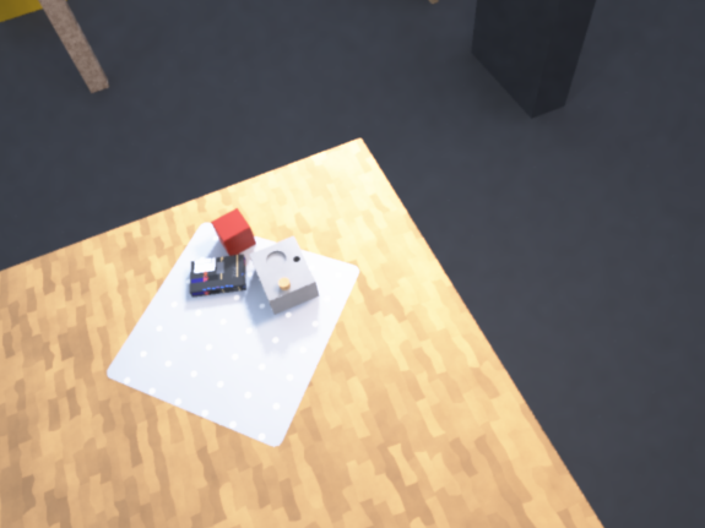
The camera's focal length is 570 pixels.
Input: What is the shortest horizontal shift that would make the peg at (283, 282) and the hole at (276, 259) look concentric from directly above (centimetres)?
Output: Around 4.9 centimeters.
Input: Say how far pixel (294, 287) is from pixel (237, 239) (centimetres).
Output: Around 13.3 centimeters.
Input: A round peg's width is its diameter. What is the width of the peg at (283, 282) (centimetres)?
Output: Around 1.6 centimeters.
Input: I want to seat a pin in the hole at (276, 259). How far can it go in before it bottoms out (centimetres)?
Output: Around 0.5 centimeters.
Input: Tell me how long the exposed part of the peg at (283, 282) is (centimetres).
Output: Around 1.0 centimeters.
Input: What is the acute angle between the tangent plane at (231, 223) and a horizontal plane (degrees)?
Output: Around 0°.
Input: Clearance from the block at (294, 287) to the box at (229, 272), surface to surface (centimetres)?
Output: Around 1.4 centimeters.
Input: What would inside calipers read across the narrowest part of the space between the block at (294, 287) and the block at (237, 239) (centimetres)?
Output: Around 3.9 centimeters.
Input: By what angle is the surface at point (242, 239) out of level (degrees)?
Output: Around 89°.
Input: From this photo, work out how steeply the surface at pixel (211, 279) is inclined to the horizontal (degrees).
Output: Around 0°.
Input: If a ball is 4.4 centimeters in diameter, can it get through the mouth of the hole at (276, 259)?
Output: No.
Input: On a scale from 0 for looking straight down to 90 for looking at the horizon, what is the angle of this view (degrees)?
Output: Around 33°.
